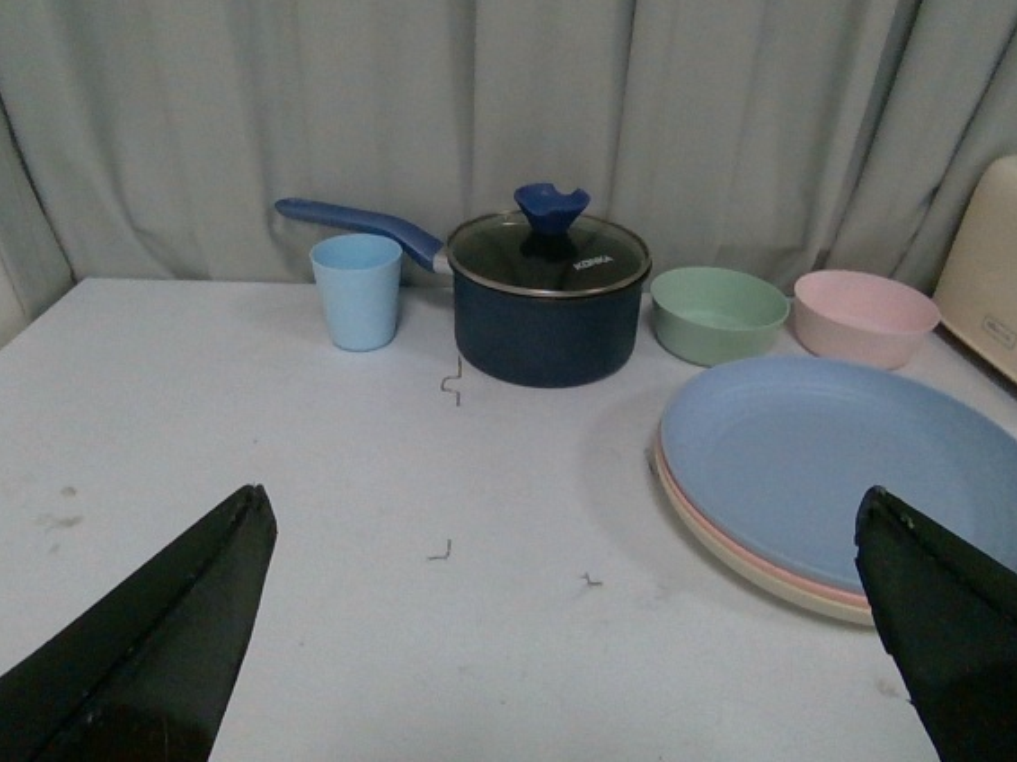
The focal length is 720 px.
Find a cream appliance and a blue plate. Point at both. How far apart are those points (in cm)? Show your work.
Cream appliance: at (998, 290), depth ≈ 60.7 cm
Blue plate: at (775, 443), depth ≈ 51.0 cm
Offset in the image plane ≈ 25.9 cm
Depth offset = 60.7 - 51.0 = 9.7 cm
Straight-line distance = √(offset in the image plane² + depth offset²) = √(25.9² + 9.7²) = 27.7 cm
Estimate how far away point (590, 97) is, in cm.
60.7
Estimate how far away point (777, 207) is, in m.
0.678
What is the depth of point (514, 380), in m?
0.588
